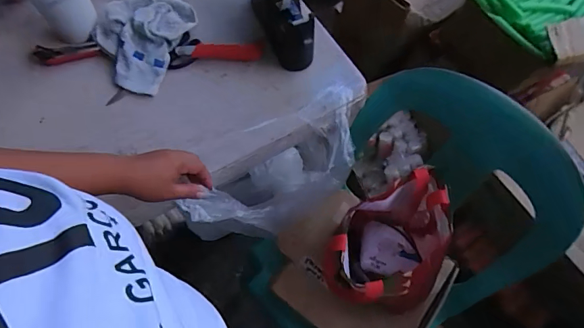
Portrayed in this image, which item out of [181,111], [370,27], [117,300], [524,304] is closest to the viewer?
[117,300]

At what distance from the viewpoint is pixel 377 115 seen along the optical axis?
77.8 centimetres

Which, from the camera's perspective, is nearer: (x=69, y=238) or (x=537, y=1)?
(x=69, y=238)

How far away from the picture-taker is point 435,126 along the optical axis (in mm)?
1158

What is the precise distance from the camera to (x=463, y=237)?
116.8 centimetres

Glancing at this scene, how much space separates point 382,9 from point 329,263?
850 millimetres

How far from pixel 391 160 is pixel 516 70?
40.1 centimetres

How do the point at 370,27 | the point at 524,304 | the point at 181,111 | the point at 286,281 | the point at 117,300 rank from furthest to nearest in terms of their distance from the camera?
the point at 370,27
the point at 524,304
the point at 286,281
the point at 181,111
the point at 117,300

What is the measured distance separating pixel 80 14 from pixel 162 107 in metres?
0.203

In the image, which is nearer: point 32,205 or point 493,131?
point 32,205

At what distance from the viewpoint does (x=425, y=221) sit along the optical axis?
78.4 cm

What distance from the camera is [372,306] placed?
78.5 cm

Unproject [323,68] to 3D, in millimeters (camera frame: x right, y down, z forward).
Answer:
(53, -162, 700)

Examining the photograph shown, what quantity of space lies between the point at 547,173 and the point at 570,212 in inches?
2.62

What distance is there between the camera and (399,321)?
774 millimetres

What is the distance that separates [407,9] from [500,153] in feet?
2.156

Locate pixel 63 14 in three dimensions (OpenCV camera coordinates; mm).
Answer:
(-357, -233, 630)

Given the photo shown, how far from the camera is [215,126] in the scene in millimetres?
644

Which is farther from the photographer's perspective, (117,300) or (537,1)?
(537,1)

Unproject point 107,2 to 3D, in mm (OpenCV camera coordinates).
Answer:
(-331, -290, 727)

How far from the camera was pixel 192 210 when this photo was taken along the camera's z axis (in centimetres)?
61.4

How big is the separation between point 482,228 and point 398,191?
591 millimetres

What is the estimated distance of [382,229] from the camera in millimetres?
724
